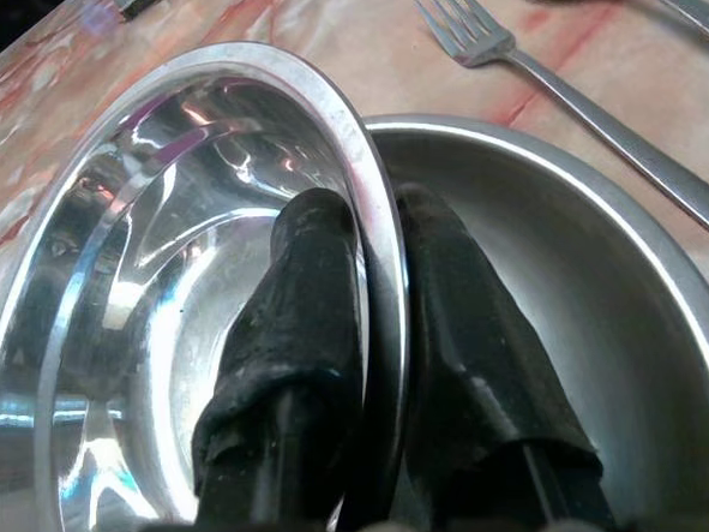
Pixel (50,287) appears at a camera distance of 15.6cm.
Pixel (107,228) appears at a camera distance of 16.0cm.
Pixel (661,153) appears at a camera distance of 13.7cm.
Pixel (282,259) appears at a camera distance of 6.8cm.
Pixel (181,429) appears at a camera distance of 14.7cm.
Pixel (109,462) appears at a camera distance of 14.5cm.
